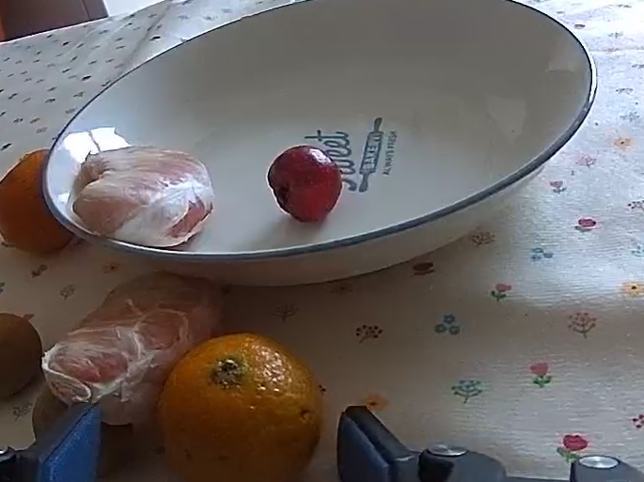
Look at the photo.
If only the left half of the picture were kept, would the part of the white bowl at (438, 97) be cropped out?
yes
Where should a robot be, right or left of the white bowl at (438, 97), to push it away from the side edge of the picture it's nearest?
right
